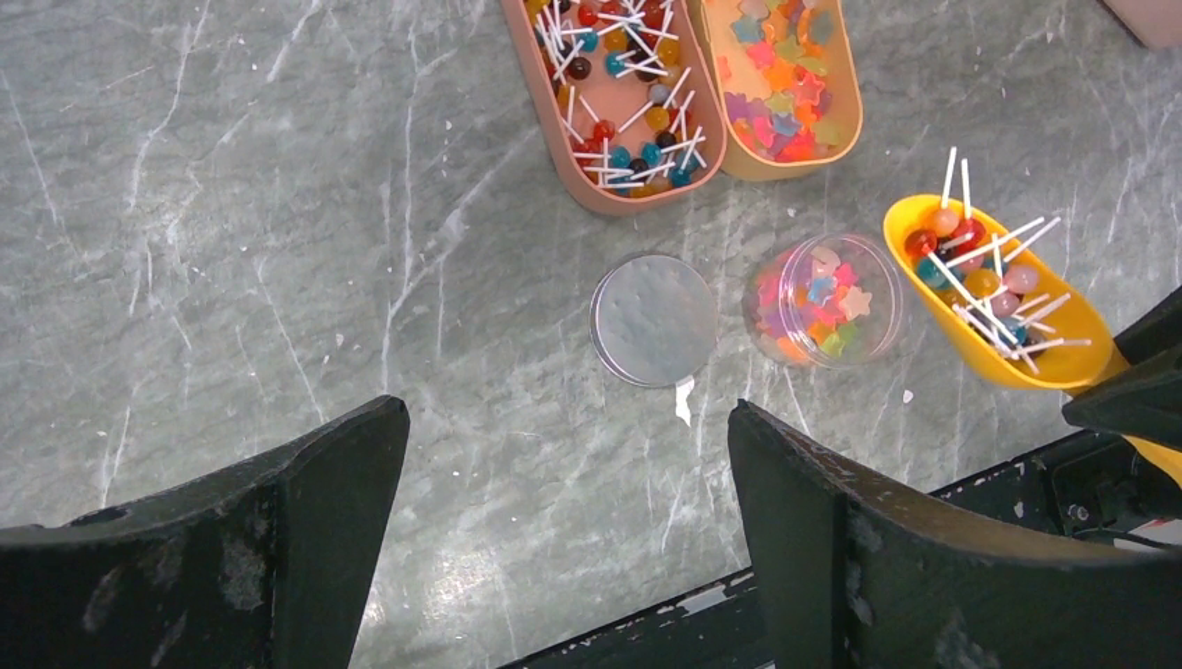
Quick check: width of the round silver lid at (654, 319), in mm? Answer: Roughly 79 mm.
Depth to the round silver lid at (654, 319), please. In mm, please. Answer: Roughly 375 mm.
